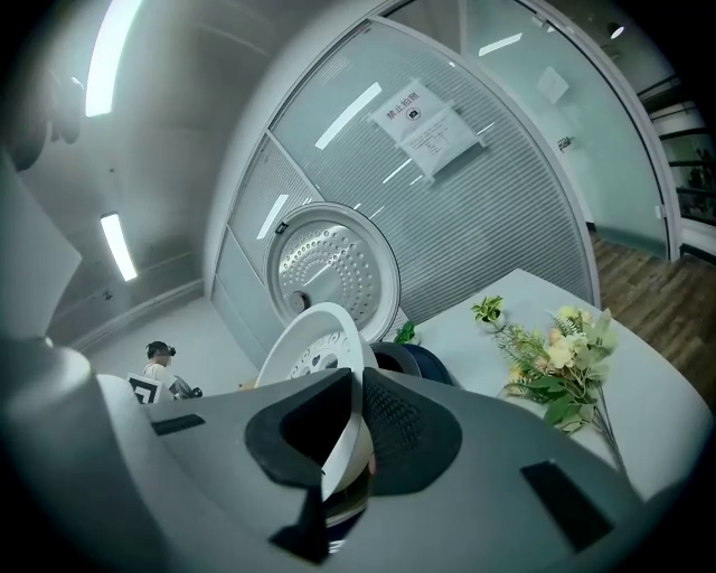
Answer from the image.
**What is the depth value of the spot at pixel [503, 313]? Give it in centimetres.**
around 37.9 cm

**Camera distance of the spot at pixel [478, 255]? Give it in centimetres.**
around 72.7 cm

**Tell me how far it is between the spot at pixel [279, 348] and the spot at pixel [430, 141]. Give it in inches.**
around 38.2 in

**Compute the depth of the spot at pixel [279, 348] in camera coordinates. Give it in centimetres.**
around 22.1 cm

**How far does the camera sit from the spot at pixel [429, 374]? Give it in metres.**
around 0.147 m

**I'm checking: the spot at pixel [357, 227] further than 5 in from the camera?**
yes

